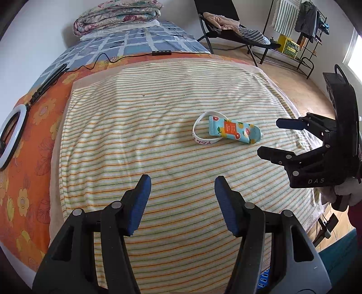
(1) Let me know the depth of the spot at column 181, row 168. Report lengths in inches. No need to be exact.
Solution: 8 in
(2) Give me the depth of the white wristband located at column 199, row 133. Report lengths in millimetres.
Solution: 226 mm
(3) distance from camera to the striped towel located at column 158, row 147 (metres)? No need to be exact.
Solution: 0.20 m
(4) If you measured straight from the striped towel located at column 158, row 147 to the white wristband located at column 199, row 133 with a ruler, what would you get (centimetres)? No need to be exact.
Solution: 7 cm
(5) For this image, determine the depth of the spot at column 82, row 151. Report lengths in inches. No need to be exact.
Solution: 7 in
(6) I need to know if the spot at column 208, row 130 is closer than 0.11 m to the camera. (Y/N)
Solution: N
